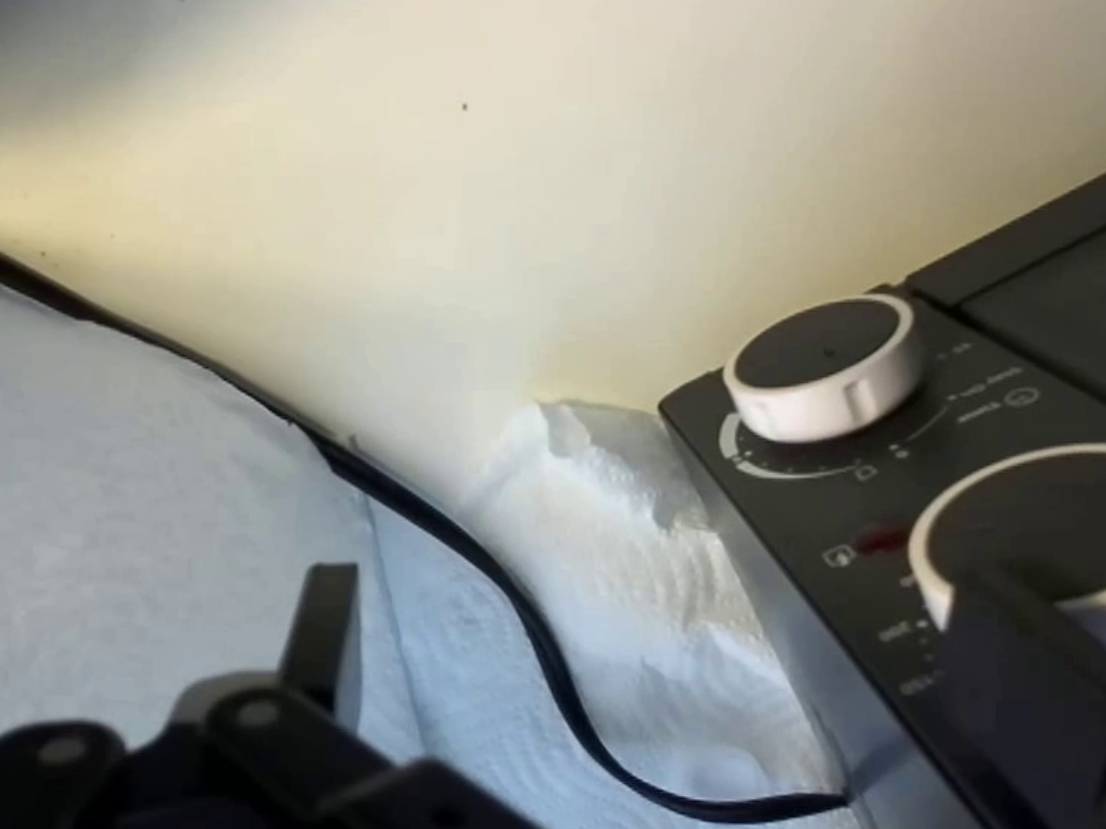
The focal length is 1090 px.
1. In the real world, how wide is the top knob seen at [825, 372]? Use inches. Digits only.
1.5
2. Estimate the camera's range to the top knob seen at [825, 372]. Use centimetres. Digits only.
22.9
